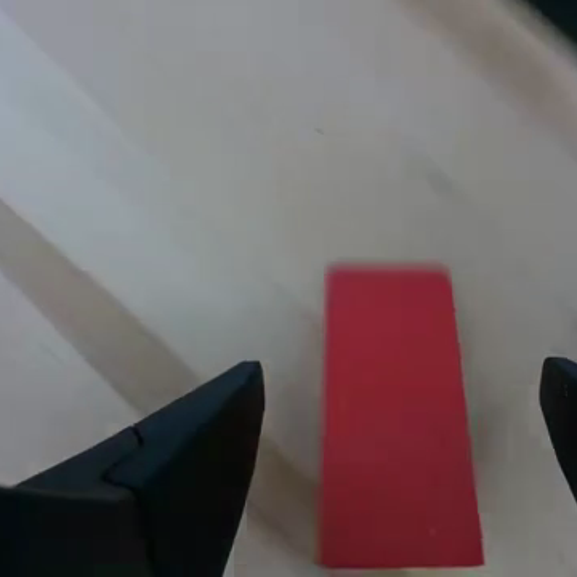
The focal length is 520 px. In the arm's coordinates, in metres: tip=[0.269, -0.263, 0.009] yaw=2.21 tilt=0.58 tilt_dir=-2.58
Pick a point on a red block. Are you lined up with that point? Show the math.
Red block: pixel (401, 521)
Where the gripper would land: (402, 384)
Gap right in the image ≈ -0.002 m
Gap up in the image ≈ -0.026 m
Image right, in the arm's axes = (cos(yaw), sin(yaw)) = (cos(2.21), sin(2.21)) = (-0.597, 0.803)
Image up, in the arm's axes = (-sin(yaw), cos(yaw)) = (-0.803, -0.597)
Move = gap right × image right + gap up × image up = -0.002 × (-0.597, 0.803) + (-0.026) × (-0.803, -0.597) = (0.022, 0.014) m
New position = tip + move = (0.269, -0.263) + (0.022, 0.014) = (0.291, -0.249) m
Distance to move = √(0.022² + 0.014²) = 0.026 m
Lined up (within 0.02 m)? 0.026 ≥ 0.02, so no
